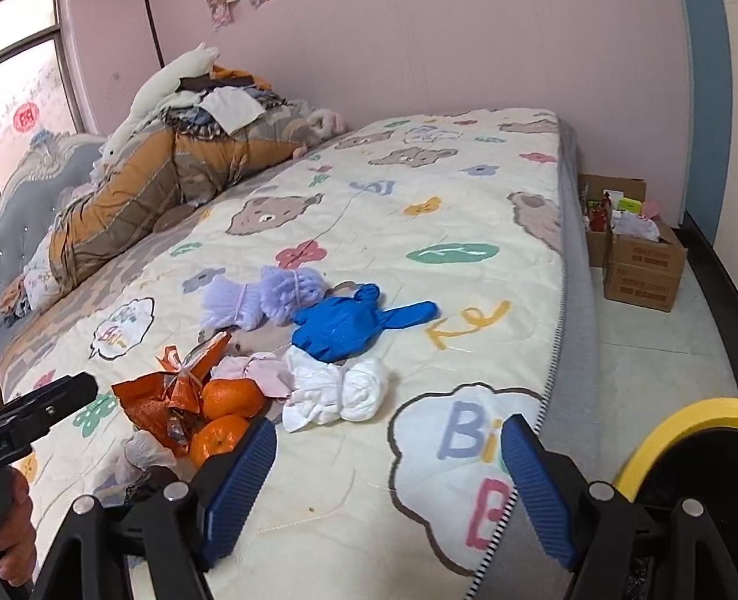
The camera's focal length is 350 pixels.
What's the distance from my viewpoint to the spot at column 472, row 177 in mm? 615 millimetres
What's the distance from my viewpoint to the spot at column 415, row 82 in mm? 1412 millimetres
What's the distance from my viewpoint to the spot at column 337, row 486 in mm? 206 millimetres
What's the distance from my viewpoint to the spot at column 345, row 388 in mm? 238 millimetres
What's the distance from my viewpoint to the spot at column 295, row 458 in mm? 234 millimetres
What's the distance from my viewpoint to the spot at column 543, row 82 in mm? 1159 millimetres
